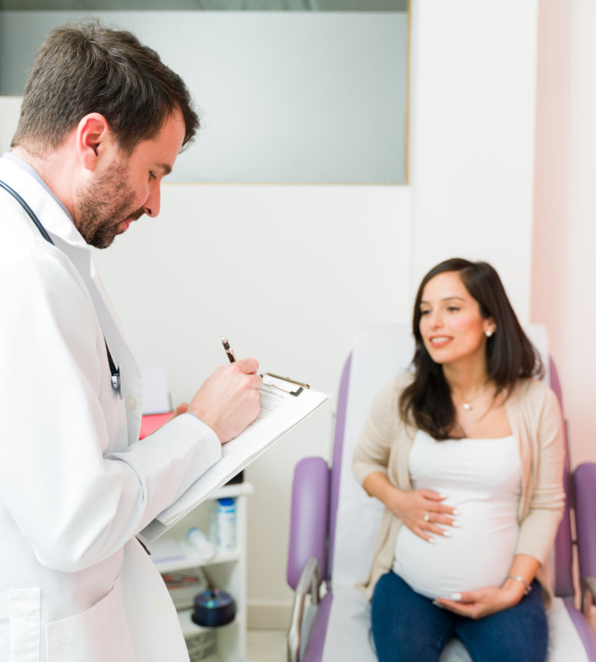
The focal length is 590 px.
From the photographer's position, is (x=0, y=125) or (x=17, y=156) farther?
(x=0, y=125)

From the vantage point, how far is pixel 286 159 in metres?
1.93

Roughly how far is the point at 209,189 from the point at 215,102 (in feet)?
0.92

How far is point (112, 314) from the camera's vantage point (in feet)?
2.47

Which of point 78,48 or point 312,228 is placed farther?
point 312,228

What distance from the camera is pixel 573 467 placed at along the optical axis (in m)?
1.85

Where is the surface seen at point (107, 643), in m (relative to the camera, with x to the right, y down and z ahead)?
(-0.22, 0.37, 0.69)

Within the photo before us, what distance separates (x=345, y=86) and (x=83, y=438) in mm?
1639

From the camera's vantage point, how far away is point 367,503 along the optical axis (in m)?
1.45

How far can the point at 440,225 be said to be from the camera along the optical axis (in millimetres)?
1722

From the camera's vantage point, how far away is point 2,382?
558 mm

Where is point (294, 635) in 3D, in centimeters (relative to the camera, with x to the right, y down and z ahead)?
(-1, 57, 111)

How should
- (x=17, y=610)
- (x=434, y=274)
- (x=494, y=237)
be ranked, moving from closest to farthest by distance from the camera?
(x=17, y=610) < (x=434, y=274) < (x=494, y=237)

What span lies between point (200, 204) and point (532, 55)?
3.52 feet

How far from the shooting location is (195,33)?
189 centimetres

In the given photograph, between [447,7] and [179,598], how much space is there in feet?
6.21

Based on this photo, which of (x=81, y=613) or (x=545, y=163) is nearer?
(x=81, y=613)

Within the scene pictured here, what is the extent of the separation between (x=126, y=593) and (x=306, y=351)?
1.22 metres

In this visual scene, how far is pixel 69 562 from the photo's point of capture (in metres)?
0.59

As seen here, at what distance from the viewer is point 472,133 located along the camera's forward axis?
1.68 m

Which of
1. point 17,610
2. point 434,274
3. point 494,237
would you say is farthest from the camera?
point 494,237

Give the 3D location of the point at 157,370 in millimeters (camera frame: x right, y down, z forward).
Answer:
(-403, 115, 1696)

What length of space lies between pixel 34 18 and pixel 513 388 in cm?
184
